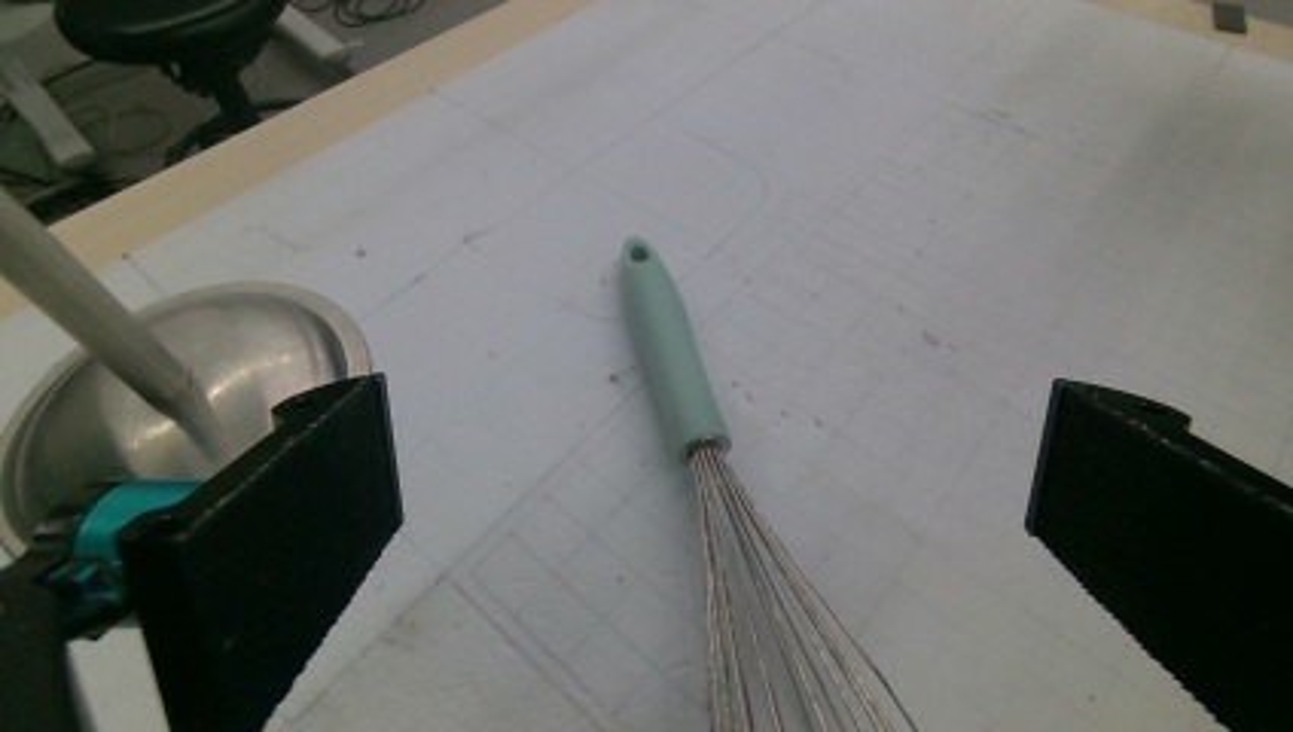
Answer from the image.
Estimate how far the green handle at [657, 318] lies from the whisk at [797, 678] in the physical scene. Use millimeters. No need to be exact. 148mm
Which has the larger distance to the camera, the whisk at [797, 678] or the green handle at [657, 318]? The green handle
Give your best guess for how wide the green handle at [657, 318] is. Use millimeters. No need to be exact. 25mm
